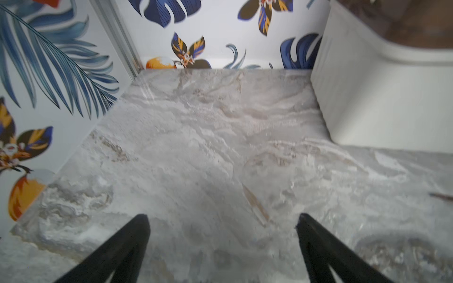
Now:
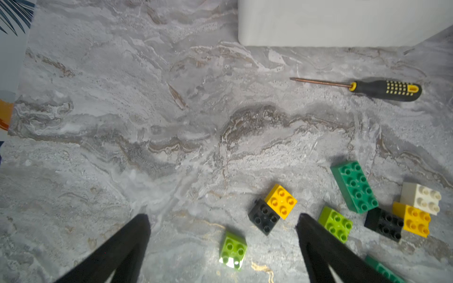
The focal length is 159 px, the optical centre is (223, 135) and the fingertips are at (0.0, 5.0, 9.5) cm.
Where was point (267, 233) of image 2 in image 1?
out of view
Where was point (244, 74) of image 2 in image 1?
[349, 180]
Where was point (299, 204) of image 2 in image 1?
out of view
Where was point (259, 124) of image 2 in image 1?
[416, 278]
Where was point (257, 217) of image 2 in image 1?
out of view
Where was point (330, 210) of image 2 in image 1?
out of view
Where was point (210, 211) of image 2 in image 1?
out of view
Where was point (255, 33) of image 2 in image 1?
[361, 132]
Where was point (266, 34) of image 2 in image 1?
[375, 134]
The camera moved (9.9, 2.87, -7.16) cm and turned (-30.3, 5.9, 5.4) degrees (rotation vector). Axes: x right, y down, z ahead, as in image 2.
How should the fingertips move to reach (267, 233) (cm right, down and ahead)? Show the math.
Same point in image 1: out of view, so can't triangulate
Depth by eye ≈ 22.2 cm
Right of the camera ≈ 6.1 cm
Down from the camera ≈ 12.8 cm
Offset = (right, down, depth) − fingertips = (6.1, 12.8, 22.2) − (0.0, 5.0, 9.5) = (6.1, 7.8, 12.7) cm
Between the fingers? no
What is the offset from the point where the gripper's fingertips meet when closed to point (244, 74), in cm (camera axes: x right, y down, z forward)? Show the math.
Same point in image 1: (349, 180)
Lens distortion: small
With the camera's turn undone = (349, 180) rotated by (30.3, -5.9, -5.4) degrees = (325, 83)
Parallax in x = 325 − 244 = 81 px
Pixels from centre = 325 − 223 = 102 px
Depth = (focal length × move right − pixels from centre × move ahead) / parallax = (159 × 9.9 − 102 × (-7.16)) / 81 = (1574.1 − (-730.32)) / 81 = 2304.42 / 81 = 28.4 cm
Right of the camera ≈ 3.7 cm
Down from the camera ≈ -10.2 cm
Offset = (right, down, depth) − fingertips = (3.7, -10.2, 28.4) − (0.0, 5.0, 9.5) = (3.7, -15.2, 18.9) cm
Between the fingers? no
